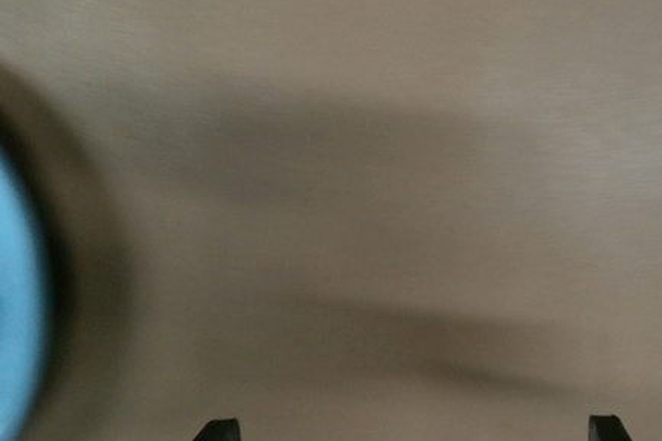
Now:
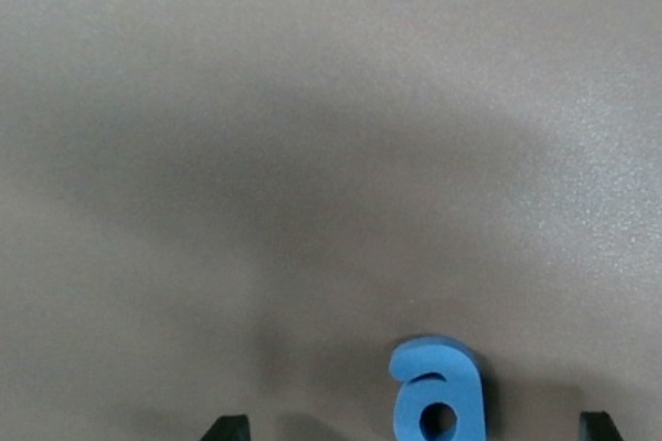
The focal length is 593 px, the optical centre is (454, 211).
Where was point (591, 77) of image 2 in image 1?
out of view
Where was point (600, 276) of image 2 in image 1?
out of view
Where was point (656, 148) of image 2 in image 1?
out of view
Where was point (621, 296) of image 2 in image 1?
out of view
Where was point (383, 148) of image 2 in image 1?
out of view
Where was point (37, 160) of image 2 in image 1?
out of view
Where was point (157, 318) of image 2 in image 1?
out of view
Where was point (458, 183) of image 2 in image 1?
out of view
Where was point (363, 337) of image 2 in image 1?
out of view
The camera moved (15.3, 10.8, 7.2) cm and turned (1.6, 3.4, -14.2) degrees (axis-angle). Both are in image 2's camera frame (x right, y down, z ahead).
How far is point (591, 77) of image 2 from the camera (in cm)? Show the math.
In image 1: out of view, so can't triangulate
Depth by eye ≈ 15.0 cm
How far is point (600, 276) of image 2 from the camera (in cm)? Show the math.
In image 1: out of view, so can't triangulate
Depth by eye ≈ 15.4 cm
